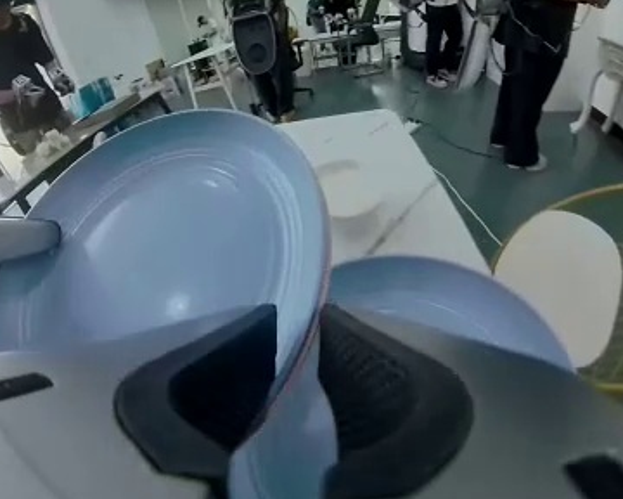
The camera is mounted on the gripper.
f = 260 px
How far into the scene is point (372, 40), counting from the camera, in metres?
2.37 metres.
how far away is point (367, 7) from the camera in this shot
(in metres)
2.15 metres.
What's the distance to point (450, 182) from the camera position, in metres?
1.35 metres.
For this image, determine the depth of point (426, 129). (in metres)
1.73 metres.
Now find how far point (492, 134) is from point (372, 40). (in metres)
1.98 metres.
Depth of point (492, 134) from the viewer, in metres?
1.43 metres.
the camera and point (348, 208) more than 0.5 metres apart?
No.
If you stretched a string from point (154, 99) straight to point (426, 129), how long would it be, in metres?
1.90 metres.
